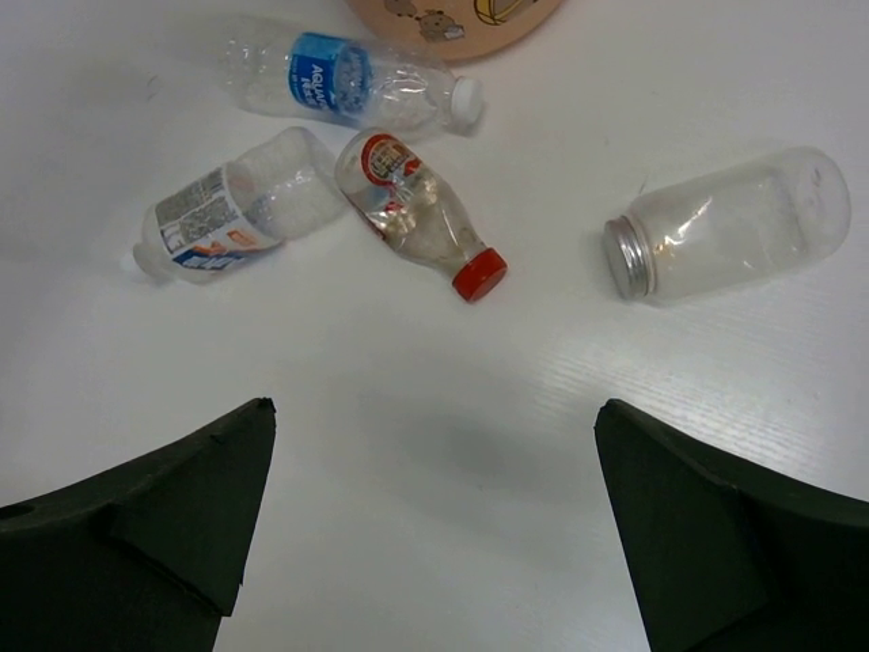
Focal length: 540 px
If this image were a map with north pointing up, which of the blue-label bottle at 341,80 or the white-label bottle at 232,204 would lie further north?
the blue-label bottle
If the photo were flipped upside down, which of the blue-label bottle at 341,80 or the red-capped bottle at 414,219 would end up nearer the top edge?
the red-capped bottle
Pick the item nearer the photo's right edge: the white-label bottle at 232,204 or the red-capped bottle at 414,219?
the red-capped bottle
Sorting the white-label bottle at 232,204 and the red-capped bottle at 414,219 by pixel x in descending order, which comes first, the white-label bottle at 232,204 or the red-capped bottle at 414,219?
the red-capped bottle
